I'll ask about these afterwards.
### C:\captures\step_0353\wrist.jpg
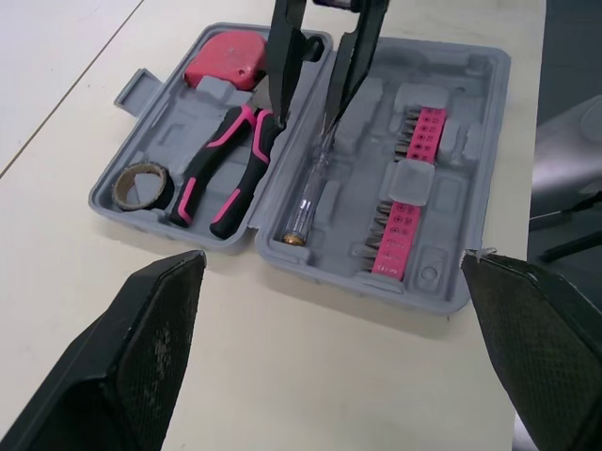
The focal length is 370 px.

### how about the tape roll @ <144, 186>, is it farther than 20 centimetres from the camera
Yes.

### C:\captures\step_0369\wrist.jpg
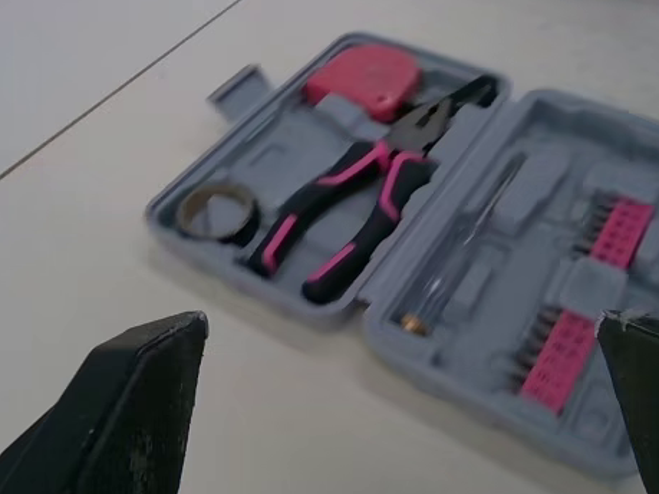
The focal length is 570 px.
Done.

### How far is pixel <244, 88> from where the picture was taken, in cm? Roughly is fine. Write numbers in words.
Thirty-three centimetres.

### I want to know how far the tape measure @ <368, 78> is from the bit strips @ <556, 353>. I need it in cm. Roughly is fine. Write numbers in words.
Twenty centimetres.

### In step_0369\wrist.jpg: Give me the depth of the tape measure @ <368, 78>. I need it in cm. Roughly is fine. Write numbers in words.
Thirty-four centimetres.

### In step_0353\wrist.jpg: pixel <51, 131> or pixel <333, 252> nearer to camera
Pixel <333, 252>.

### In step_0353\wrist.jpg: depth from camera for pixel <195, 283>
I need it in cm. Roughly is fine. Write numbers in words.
Nine centimetres.

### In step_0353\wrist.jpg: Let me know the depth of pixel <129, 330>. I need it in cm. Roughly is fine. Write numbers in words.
Six centimetres.

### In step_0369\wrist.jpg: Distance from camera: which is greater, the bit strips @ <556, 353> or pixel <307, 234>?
Pixel <307, 234>.

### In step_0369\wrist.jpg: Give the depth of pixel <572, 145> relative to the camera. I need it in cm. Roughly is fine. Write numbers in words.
Thirty centimetres.

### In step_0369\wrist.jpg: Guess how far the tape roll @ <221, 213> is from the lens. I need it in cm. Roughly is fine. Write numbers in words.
Twenty-nine centimetres.

